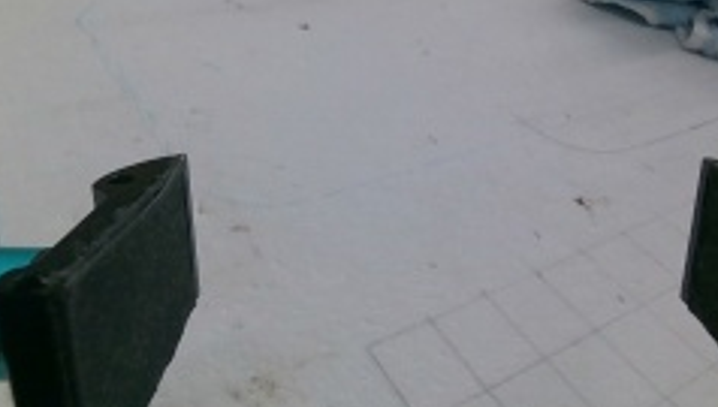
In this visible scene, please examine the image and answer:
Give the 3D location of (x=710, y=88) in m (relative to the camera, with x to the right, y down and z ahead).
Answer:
(0.168, -0.055, 0.304)

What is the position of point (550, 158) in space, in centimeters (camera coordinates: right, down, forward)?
(7.2, -1.7, 24.3)

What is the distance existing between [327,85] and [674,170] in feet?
0.456

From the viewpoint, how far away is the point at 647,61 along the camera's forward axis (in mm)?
320

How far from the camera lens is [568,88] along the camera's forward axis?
0.288 meters

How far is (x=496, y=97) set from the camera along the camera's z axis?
274 mm

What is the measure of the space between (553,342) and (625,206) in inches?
2.92

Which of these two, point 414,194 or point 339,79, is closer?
point 414,194

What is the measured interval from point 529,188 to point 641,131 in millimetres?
73

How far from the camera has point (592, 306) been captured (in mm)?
186

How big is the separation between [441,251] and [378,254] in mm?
19

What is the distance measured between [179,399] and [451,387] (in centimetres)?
6.3

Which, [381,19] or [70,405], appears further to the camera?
[381,19]

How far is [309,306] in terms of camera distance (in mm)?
175

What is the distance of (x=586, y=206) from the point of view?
0.728 ft

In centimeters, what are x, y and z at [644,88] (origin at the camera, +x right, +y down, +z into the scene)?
(13.2, -5.3, 29.6)

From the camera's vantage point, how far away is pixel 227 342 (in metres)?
0.163

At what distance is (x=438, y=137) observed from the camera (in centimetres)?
24.5

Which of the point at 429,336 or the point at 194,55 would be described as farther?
the point at 194,55

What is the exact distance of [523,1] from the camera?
365 mm

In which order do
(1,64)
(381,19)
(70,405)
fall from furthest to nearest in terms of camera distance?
1. (381,19)
2. (1,64)
3. (70,405)

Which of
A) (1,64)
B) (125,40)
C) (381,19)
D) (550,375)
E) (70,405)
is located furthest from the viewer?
(381,19)

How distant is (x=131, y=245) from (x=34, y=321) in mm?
17
